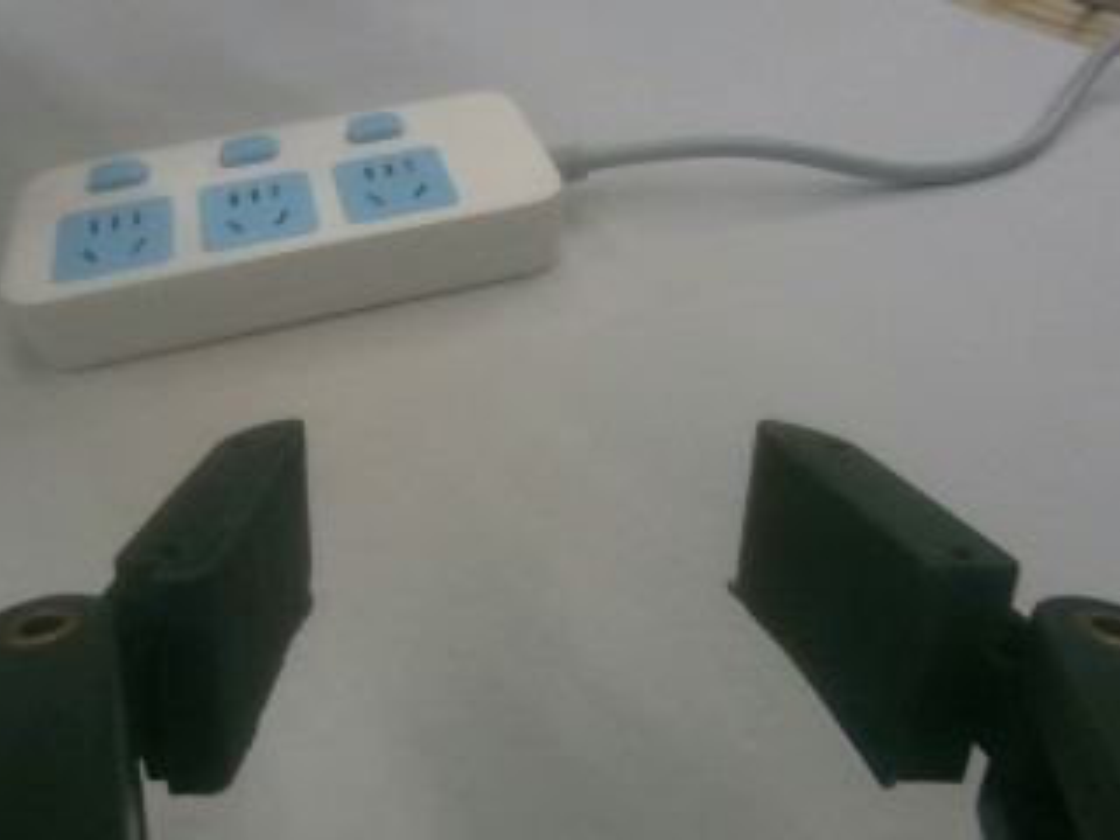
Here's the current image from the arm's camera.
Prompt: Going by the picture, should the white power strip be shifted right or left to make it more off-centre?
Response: Left

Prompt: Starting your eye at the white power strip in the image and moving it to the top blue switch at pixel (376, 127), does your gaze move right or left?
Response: Right

